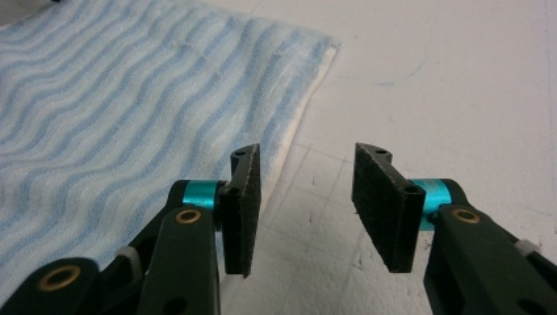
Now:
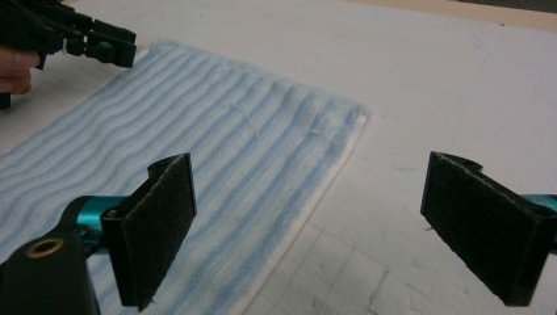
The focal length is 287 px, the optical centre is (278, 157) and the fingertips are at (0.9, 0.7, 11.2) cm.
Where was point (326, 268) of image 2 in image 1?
[318, 184]
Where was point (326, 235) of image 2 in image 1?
[314, 153]
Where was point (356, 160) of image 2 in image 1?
[334, 80]
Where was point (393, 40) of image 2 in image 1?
out of view
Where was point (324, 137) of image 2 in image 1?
[291, 68]
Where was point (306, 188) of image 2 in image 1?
[280, 120]
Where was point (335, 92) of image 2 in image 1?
[300, 24]
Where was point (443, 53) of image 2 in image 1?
out of view
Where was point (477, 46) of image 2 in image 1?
out of view
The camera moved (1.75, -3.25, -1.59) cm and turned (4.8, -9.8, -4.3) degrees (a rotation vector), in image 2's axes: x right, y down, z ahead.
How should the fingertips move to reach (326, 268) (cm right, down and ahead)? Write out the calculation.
Same point in image 1: (318, 184)
Lens distortion: small
With the camera's turn undone = (318, 184) rotated by (-4.8, 9.8, 4.3) degrees = (367, 215)
Shift in y = 215 − 268 = -53 px
Pixels from centre = 215 − 157 = 58 px
Depth = (focal length × move down − pixels from centre × move ahead) ÷ shift = (287 × (-3.25) − 58 × (-1.59)) ÷ (-53) = (-932.75 − (-92.22)) ÷ (-53) = -840.53 ÷ (-53) = 15.9 cm
Right of the camera = (x − centre x) × depth ÷ focal length = (326 − 278) × 15.9 ÷ 287 = 2.7 cm
Down from the camera = (y − centre y) × depth ÷ focal length = (268 − 157) × 15.9 ÷ 287 = 6.1 cm
Offset = (right, down, depth) − fingertips = (2.7, 6.1, 15.9) − (0.9, 0.7, 11.2) = (1.8, 5.4, 4.7) cm
Would closing now pinch that exact spot? no
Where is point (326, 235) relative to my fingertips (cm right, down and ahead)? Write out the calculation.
Same point in image 1: (314, 153)
Lens distortion: small
With the camera's turn undone = (314, 153) rotated by (-4.8, 9.8, 4.3) degrees = (365, 182)
Shift in y = 182 − 235 = -53 px
Pixels from centre = 182 − 157 = 25 px
Depth = (focal length × move down − pixels from centre × move ahead) ÷ shift = (287 × (-3.25) − 25 × (-1.59)) ÷ (-53) = (-932.75 − (-39.75)) ÷ (-53) = -893 ÷ (-53) = 16.8 cm
Right of the camera = (x − centre x) × depth ÷ focal length = (326 − 278) × 16.8 ÷ 287 = 2.8 cm
Down from the camera = (y − centre y) × depth ÷ focal length = (235 − 157) × 16.8 ÷ 287 = 4.6 cm
Offset = (right, down, depth) − fingertips = (2.8, 4.6, 16.8) − (0.9, 0.7, 11.2) = (1.9, 3.9, 5.6) cm
Would closing now pinch that exact spot? no
